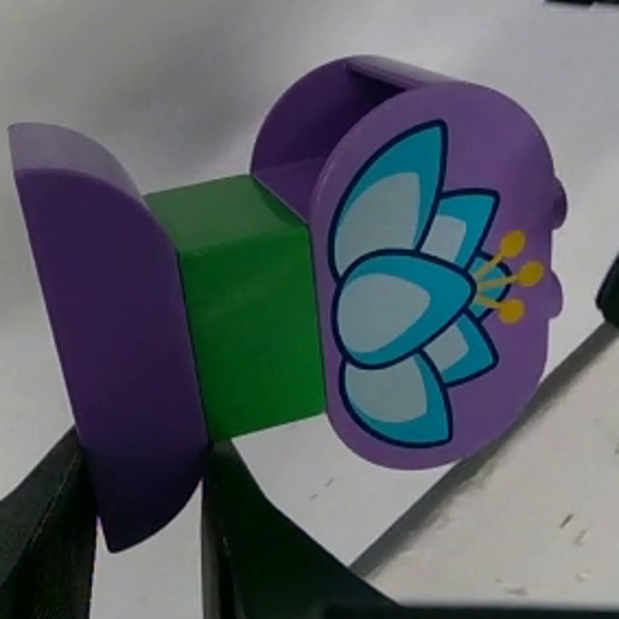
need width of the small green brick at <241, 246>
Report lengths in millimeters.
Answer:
18mm, roughly.
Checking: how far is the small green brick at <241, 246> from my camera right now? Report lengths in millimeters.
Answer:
The camera is 115mm from the small green brick at <241, 246>.
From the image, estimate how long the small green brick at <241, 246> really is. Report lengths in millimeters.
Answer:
Best guess, 38mm.
